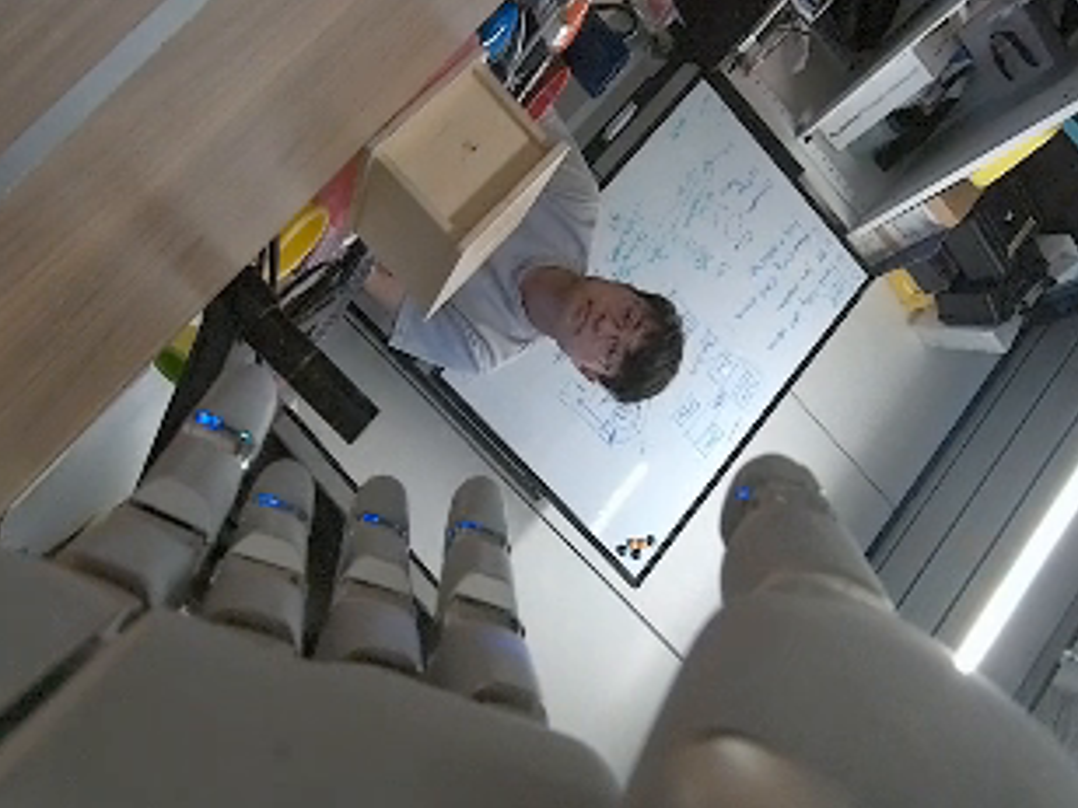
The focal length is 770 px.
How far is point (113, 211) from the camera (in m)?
0.335
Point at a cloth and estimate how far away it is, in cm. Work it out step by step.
Location: (477, 330)
Opposite edges: (428, 361), (597, 203)
Span in the image = sqrt((597 - 428)^2 + (361 - 203)^2) = 231 px
Physical span: about 41.0 cm
Depth = focal length * physical span / span in the image = 770 * 41.0 / 231 = 136.7 cm
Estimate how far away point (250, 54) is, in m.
0.333
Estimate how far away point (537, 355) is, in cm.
206.8
